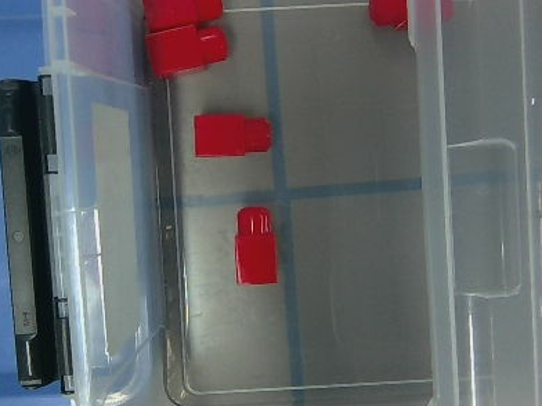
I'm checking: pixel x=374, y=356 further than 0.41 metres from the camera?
yes

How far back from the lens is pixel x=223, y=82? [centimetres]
50.3 centimetres

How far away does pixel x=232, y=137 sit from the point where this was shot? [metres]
0.472 metres

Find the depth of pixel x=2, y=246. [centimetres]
50.7 centimetres

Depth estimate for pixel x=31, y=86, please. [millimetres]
349 millimetres

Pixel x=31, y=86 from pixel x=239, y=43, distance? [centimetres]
19.6 centimetres

